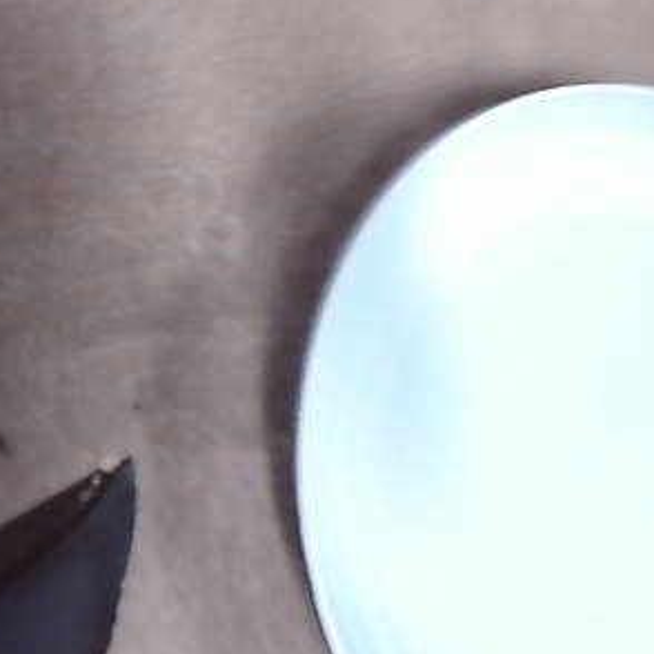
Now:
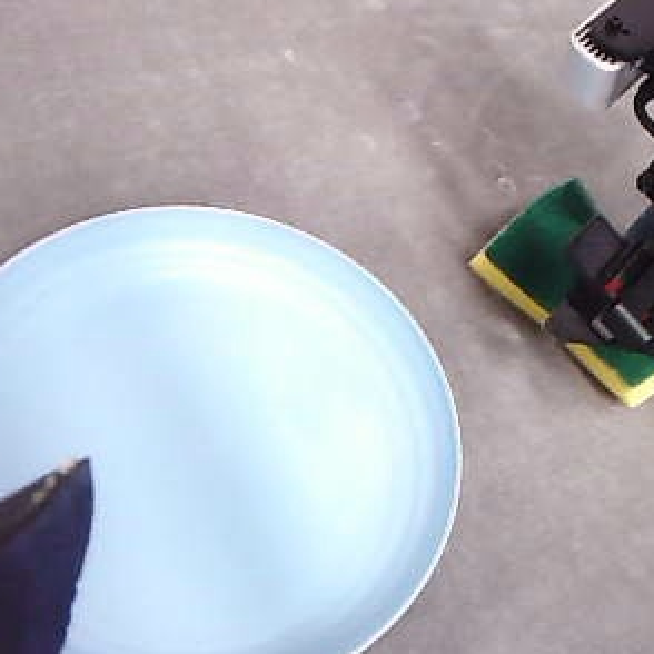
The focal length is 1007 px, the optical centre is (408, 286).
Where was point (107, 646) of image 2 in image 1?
out of view
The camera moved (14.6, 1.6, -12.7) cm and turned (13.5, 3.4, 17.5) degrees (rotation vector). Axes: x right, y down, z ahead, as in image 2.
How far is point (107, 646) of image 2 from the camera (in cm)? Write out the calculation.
In image 1: out of view, so can't triangulate
Depth ≈ 33.7 cm
